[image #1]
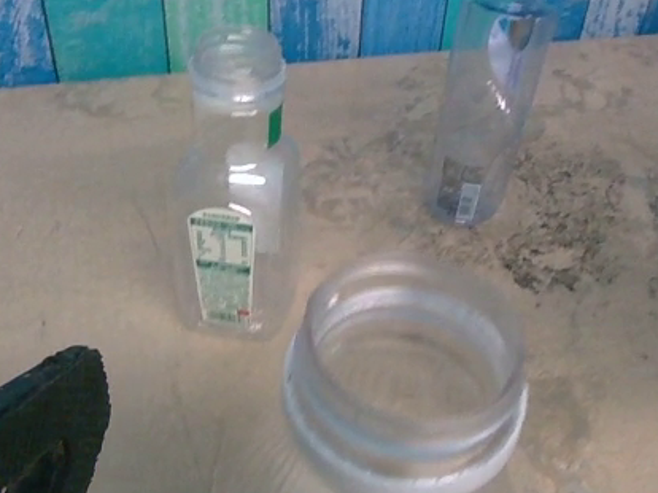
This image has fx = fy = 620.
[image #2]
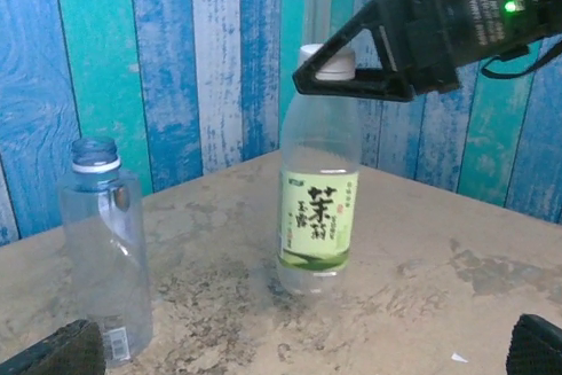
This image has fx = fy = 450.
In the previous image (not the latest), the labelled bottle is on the right.
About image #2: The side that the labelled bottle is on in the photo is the left.
